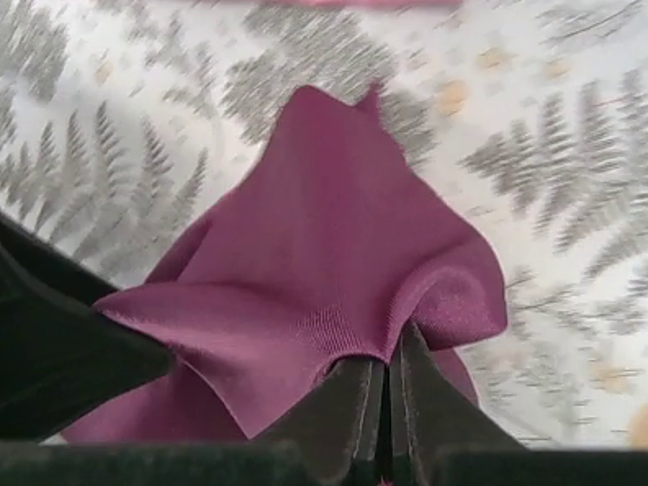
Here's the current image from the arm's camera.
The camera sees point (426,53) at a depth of 32.1 centimeters.
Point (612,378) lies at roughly 28.0 centimeters from the camera.
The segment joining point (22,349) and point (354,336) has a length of 13.6 centimeters.
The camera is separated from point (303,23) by 34.5 centimeters.
